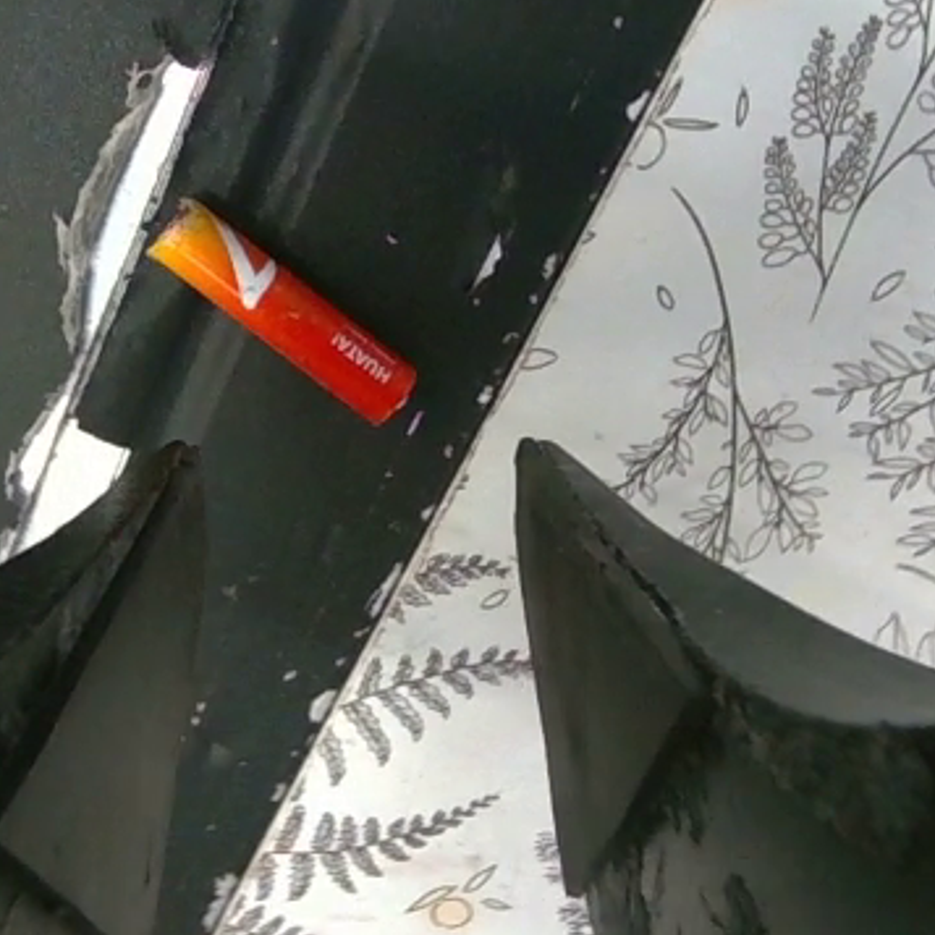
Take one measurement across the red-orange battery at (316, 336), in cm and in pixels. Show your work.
Physical span: about 4.3 cm
Opposite edges: (169, 225), (403, 402)
Apparent span = sqrt((403 - 169)^2 + (402 - 225)^2) = 293 px
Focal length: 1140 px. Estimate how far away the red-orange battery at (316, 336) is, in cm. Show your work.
Depth = focal length * physical span / apparent span = 1140 * 4.3 / 293 = 16.7 cm
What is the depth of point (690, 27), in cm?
16.1
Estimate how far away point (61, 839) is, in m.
0.080
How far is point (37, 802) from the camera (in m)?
0.075
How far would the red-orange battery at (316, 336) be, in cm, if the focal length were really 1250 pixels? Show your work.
Depth = focal length * physical span / apparent span = 1250 * 4.3 / 293 = 18.3 cm
